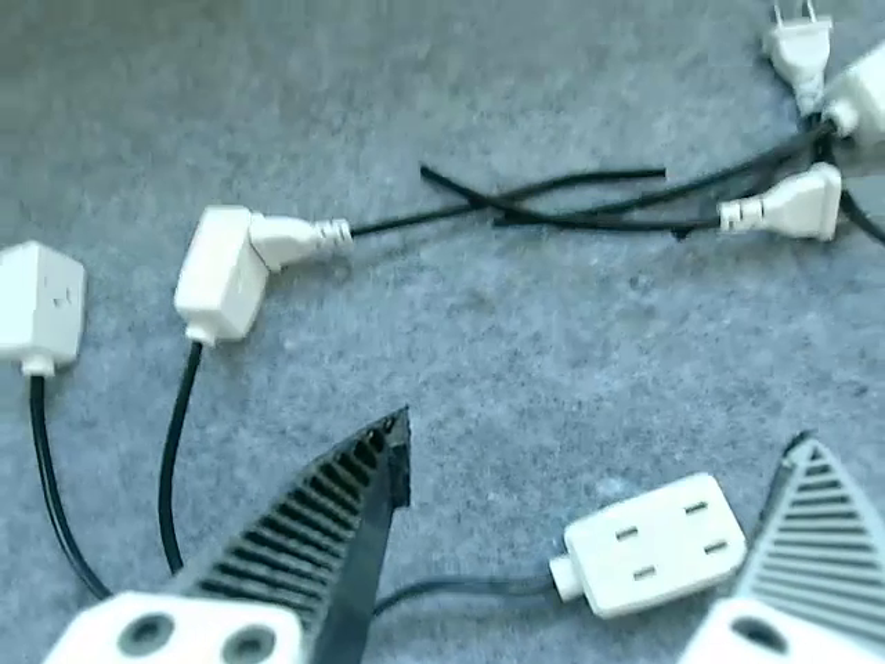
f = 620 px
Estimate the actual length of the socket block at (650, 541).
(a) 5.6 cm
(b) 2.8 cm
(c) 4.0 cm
(a) 5.6 cm
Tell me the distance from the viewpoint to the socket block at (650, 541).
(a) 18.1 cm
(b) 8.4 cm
(a) 18.1 cm
